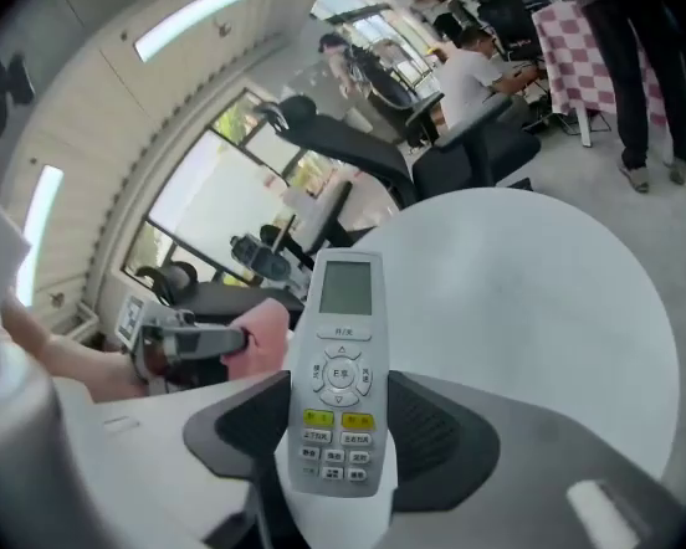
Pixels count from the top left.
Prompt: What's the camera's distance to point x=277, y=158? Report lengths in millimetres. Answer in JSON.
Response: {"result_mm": 2845}

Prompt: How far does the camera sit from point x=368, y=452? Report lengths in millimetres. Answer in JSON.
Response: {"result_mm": 68}

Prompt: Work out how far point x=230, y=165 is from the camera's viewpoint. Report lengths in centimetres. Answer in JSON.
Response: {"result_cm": 254.9}

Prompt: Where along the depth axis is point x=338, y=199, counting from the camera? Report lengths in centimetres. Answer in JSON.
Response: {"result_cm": 49.0}

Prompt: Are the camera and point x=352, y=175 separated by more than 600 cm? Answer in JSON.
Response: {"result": false}

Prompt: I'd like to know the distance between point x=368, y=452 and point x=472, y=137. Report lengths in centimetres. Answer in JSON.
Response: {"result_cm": 59.8}

